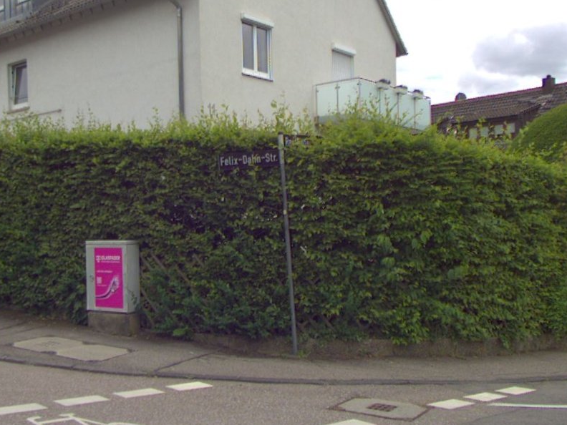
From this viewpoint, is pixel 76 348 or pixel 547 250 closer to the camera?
pixel 76 348

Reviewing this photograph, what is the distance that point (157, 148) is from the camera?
9.71 meters

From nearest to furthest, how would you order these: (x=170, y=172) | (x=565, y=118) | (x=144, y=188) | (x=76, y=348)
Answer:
1. (x=76, y=348)
2. (x=170, y=172)
3. (x=144, y=188)
4. (x=565, y=118)

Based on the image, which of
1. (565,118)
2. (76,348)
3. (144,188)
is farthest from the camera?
(565,118)

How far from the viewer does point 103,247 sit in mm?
9898

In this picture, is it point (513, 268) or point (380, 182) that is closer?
point (380, 182)

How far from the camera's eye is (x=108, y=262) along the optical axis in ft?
32.4

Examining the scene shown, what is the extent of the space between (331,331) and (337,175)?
6.56 feet

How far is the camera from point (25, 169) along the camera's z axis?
10.6m

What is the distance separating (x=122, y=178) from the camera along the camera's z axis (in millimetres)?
9881

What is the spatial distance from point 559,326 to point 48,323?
314 inches

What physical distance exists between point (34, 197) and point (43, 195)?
5.2 inches

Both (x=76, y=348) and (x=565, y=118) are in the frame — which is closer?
(x=76, y=348)

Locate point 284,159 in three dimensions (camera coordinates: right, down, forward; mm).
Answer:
(-9, -654, 9439)

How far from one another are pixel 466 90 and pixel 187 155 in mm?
43463

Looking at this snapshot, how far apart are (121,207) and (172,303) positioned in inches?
60.0

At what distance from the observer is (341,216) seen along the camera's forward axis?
958 cm

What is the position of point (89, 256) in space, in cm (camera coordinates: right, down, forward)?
(-279, 61, 998)

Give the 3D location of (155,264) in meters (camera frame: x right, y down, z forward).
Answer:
(-1.90, 0.74, 10.41)

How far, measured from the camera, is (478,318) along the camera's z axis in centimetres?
1069

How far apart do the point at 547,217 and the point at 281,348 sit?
4716mm

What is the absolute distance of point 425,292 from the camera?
1020 centimetres

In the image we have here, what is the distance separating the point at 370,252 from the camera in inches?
385
